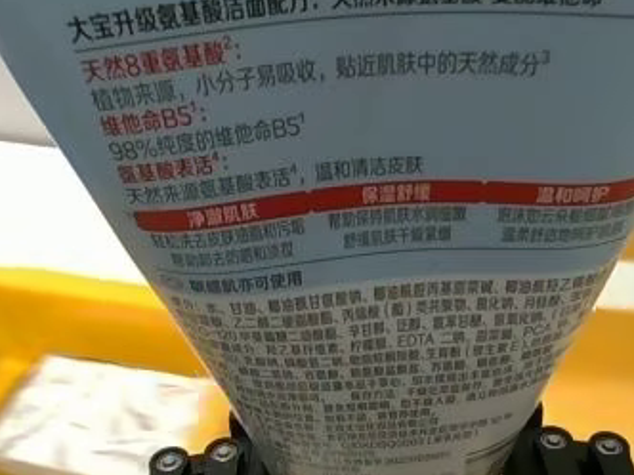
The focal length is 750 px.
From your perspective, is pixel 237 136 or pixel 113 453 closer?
pixel 237 136

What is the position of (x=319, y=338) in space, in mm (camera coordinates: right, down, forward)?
(0, 14, 100)

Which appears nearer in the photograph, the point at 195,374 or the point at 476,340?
the point at 476,340

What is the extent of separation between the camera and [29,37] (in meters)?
0.070

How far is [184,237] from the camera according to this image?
8.7 centimetres

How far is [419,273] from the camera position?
0.091 metres

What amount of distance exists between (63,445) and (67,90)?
313 mm

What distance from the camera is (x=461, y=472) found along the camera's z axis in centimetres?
13.4

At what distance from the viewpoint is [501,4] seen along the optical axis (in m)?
0.066

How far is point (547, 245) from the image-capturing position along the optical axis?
0.286 feet

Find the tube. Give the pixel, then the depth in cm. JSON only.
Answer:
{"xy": [352, 107], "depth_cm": 7.4}

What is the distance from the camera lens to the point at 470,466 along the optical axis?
13.4cm

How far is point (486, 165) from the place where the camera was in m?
0.079

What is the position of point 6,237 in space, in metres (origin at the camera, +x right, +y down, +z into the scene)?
(-0.211, 0.000, 0.522)

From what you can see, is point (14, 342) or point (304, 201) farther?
point (14, 342)

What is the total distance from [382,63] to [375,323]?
3.8 centimetres

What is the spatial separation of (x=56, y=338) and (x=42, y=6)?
36.5 centimetres
